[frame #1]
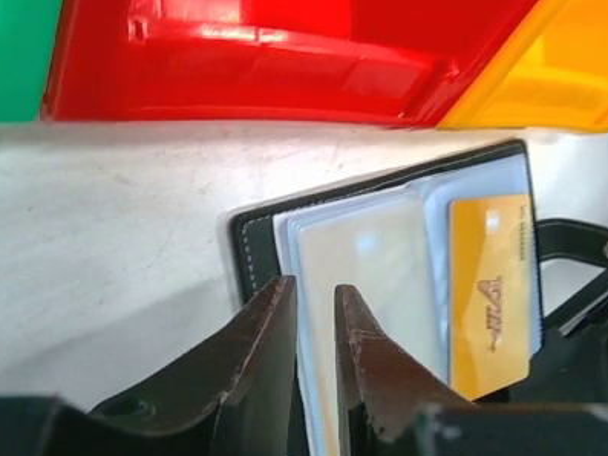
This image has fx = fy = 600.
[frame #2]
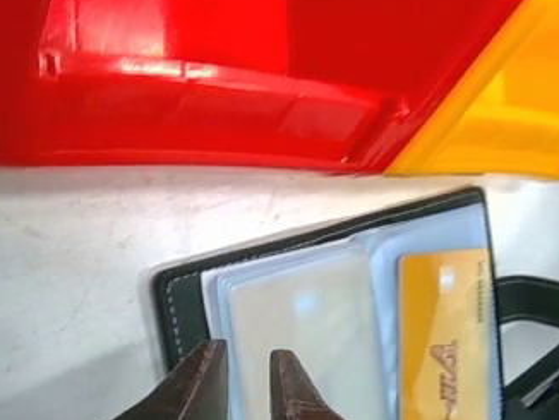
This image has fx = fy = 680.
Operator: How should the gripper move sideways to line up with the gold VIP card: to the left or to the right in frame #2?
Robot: right
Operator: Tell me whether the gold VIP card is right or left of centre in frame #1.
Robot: right
